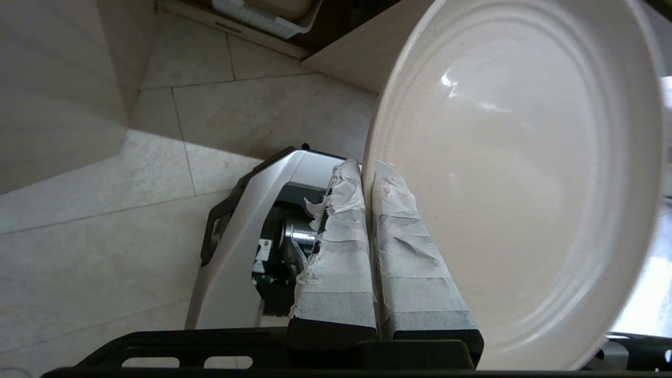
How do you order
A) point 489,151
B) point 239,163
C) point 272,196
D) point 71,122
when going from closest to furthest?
1. point 489,151
2. point 71,122
3. point 272,196
4. point 239,163

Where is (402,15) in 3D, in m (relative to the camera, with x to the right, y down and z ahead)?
(0.112, -0.304, 0.570)

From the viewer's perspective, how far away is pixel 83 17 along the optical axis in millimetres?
451

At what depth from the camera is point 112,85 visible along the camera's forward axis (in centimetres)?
65.5

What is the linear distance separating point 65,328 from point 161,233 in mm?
380

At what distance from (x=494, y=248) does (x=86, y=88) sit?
2.080 feet

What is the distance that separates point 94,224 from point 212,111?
0.466 meters

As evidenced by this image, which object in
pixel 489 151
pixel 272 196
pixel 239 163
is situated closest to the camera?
pixel 489 151

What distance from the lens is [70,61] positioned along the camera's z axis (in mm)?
461

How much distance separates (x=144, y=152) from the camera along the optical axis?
3.196 feet

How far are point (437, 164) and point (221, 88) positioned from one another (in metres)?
0.993

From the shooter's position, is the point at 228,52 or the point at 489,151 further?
the point at 228,52

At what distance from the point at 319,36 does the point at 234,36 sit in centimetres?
27.0

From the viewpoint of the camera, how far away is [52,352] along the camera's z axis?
3.209 feet

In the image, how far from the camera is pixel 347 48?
0.800 metres

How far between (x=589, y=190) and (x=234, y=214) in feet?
2.620

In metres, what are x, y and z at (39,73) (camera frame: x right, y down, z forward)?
(-0.357, -0.146, 0.402)

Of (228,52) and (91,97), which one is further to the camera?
(228,52)

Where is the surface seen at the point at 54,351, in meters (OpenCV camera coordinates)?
(-0.825, 0.456, 0.979)

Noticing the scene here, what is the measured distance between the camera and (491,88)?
16.6cm

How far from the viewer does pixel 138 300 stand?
103.2 centimetres

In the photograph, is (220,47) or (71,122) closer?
(71,122)

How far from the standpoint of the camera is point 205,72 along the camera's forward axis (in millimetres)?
999
